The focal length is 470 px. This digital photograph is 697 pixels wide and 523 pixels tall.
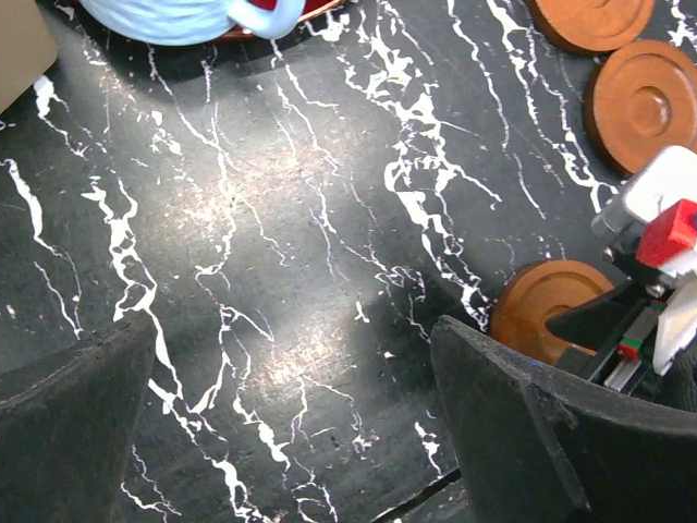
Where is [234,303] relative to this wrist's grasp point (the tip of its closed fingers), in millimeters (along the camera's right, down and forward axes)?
(-56, 8, 151)

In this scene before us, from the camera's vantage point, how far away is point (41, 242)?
0.265m

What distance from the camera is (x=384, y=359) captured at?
32.9 centimetres

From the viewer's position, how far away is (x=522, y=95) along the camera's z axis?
1.208ft

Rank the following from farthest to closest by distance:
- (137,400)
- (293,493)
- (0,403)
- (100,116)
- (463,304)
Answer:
(463,304), (293,493), (100,116), (137,400), (0,403)

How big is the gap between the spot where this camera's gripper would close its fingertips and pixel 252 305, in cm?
16.1

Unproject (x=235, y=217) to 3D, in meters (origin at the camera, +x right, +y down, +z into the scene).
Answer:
(-0.074, -0.029, 0.301)

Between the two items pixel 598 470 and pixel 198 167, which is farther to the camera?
pixel 198 167

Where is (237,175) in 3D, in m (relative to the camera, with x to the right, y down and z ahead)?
(-0.073, -0.056, 0.302)

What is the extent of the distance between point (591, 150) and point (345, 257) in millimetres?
217

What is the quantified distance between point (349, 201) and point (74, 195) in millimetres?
175

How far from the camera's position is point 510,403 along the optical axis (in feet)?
0.323

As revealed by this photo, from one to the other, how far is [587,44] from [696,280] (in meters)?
0.266

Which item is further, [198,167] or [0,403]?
[198,167]

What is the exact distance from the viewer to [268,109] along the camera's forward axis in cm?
31.0

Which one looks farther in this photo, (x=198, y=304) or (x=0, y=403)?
(x=198, y=304)

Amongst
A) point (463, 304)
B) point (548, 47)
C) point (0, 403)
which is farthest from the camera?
point (548, 47)

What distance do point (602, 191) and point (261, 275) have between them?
0.274 metres

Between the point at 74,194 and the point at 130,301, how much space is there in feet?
0.241

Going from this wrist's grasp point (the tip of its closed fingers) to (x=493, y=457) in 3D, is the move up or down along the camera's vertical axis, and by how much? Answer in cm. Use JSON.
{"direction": "down", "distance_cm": 2.4}

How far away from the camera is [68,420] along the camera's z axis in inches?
3.52

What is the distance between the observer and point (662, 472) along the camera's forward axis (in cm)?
6.0

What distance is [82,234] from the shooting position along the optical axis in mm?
272

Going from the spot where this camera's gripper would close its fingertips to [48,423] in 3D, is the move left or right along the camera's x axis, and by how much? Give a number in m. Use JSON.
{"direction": "left", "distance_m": 0.038}

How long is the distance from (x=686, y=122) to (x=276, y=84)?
0.328 meters

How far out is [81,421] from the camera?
0.312 feet

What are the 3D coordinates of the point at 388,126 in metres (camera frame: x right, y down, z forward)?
(0.027, -0.094, 0.335)
